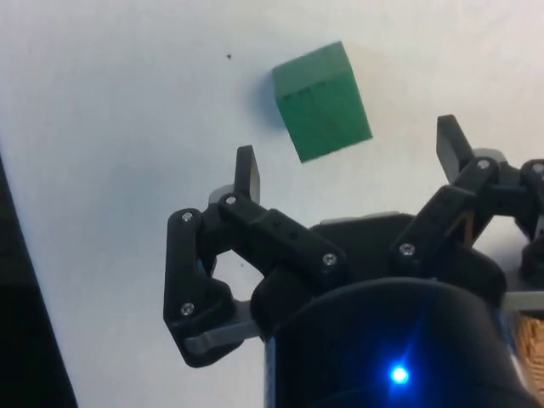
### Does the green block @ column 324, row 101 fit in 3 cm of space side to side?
No.

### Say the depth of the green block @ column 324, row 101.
30.1 cm.

